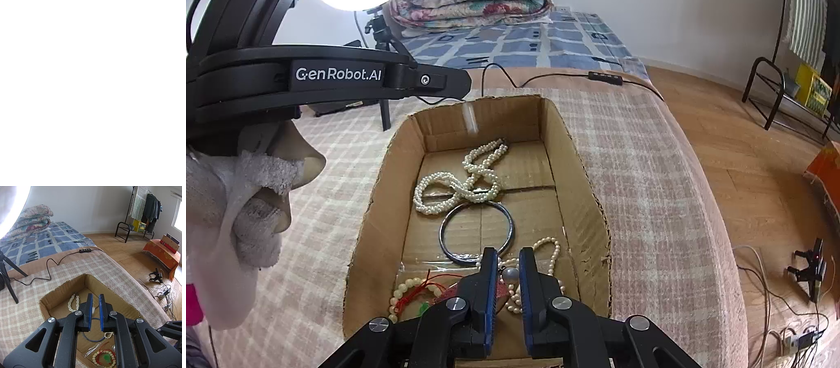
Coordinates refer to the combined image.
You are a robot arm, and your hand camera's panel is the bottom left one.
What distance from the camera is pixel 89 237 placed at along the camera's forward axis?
1477 mm

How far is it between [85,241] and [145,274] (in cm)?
82.7

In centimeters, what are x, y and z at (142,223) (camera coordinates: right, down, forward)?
(116.1, -123.7, 144.0)

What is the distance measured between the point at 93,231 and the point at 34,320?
1.807 meters

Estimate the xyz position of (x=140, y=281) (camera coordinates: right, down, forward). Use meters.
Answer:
(0.537, 0.057, 0.821)

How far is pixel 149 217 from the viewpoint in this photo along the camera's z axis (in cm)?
126.6

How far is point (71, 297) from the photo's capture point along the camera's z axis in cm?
25.1

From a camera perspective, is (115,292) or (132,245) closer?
(115,292)

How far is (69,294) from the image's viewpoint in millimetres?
251

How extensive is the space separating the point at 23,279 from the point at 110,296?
0.350 meters

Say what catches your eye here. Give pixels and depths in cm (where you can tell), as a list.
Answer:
- box (61,289): 22.5 cm
- pearl rope (74,303)
- small tripod (5,273)

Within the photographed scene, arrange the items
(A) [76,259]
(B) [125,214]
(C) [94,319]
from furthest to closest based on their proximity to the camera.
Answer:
(B) [125,214], (A) [76,259], (C) [94,319]

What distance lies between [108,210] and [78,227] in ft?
2.397

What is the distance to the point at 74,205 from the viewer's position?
1050 mm

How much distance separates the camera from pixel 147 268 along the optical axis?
1029 millimetres

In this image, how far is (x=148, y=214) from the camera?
3.990 feet

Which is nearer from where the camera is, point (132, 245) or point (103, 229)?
point (132, 245)

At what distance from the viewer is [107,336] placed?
187mm
